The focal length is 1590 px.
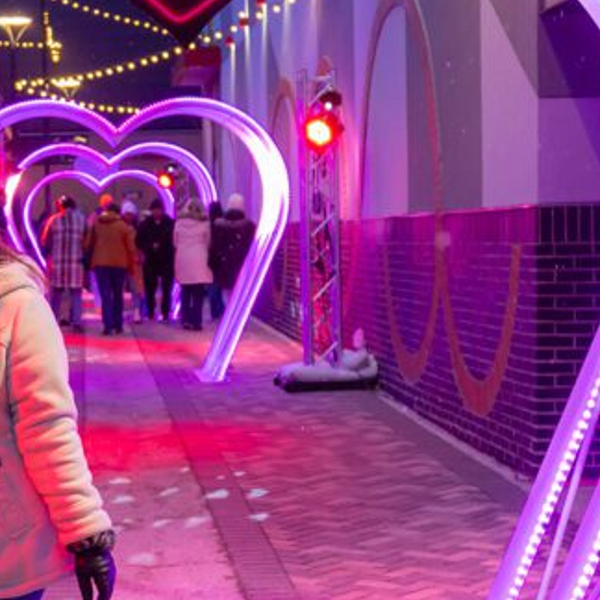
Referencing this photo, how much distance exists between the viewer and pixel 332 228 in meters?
14.6

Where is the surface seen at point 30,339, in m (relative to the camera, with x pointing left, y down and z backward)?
(0.63, 0.09, -3.71)

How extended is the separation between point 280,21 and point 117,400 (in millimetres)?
12235

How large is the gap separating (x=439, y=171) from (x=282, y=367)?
4.77 meters

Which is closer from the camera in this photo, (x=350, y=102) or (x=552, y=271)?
(x=552, y=271)

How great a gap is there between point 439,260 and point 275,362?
6210 mm

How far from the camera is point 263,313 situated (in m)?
25.9

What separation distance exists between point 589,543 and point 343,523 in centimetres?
412

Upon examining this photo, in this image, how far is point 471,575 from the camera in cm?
732

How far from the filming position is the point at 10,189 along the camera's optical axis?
27568 mm

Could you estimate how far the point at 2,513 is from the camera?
3.70 meters

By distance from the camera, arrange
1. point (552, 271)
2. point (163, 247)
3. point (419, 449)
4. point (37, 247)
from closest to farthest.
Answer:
point (552, 271) → point (419, 449) → point (163, 247) → point (37, 247)

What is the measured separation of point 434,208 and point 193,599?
19.7ft

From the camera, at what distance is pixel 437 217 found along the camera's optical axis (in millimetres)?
12251

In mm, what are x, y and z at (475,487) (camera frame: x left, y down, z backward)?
(-1032, 1112, -9540)

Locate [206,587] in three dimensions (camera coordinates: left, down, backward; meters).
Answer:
(0.42, 1.30, -7.21)

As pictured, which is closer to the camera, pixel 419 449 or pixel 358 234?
pixel 419 449

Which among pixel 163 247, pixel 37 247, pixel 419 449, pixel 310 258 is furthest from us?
pixel 37 247

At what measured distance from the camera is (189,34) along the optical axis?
13.6 ft

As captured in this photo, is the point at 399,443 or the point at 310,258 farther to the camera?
the point at 310,258

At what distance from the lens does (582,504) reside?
29.6ft

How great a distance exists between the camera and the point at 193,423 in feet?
41.2

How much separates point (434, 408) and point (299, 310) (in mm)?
8615
